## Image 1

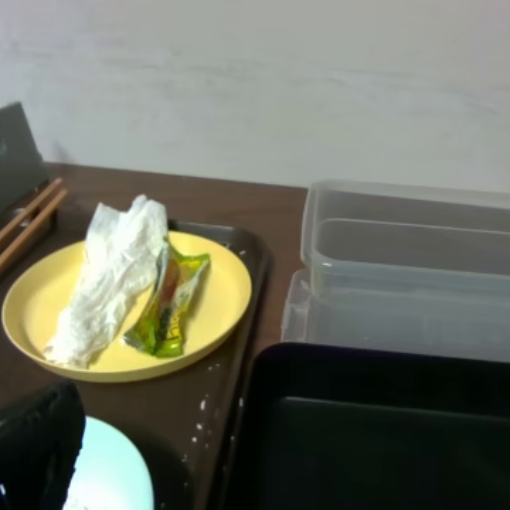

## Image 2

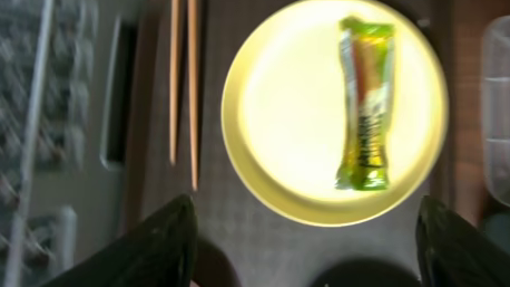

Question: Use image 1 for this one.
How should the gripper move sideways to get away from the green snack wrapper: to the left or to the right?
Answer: Right.

